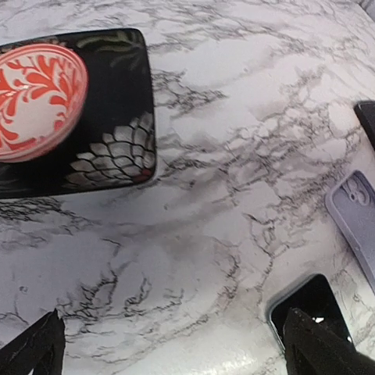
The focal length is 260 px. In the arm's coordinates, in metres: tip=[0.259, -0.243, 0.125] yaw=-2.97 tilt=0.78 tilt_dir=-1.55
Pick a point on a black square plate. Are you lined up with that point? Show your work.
Black square plate: at (116, 94)
Where the gripper would land if lowered vertically: (155, 305)
Error right in the image ≈ -0.040 m
Error up in the image ≈ 0.194 m
Image right, in the arm's axes = (cos(yaw), sin(yaw)) = (cos(-2.97), sin(-2.97)) = (-0.985, -0.171)
Image up, in the arm's axes = (-sin(yaw), cos(yaw)) = (0.171, -0.985)
Move = error right × image right + error up × image up = -0.040 × (-0.985, -0.171) + 0.194 × (0.171, -0.985) = (0.073, -0.184) m
Goal = tip + move = (0.259, -0.243) + (0.073, -0.184) = (0.332, -0.427) m
Distance to move = √(0.073² + (-0.184)²) = 0.198 m
Lined up (within 0.02 m)? 0.198 ≥ 0.02, so no
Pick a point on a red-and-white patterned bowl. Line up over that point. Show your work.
Red-and-white patterned bowl: at (22, 102)
Where the gripper would land if lowered vertically: (155, 305)
Error right in the image ≈ -0.130 m
Error up in the image ≈ 0.174 m
Image right, in the arm's axes = (cos(yaw), sin(yaw)) = (cos(-2.97), sin(-2.97)) = (-0.985, -0.171)
Image up, in the arm's axes = (-sin(yaw), cos(yaw)) = (0.171, -0.985)
Move = error right × image right + error up × image up = -0.130 × (-0.985, -0.171) + 0.174 × (0.171, -0.985) = (0.158, -0.149) m
Goal = tip + move = (0.259, -0.243) + (0.158, -0.149) = (0.417, -0.392) m
Distance to move = √(0.158² + (-0.149)²) = 0.217 m
Lined up before moving (within 0.02 m)? 0.217 ≥ 0.02, so no
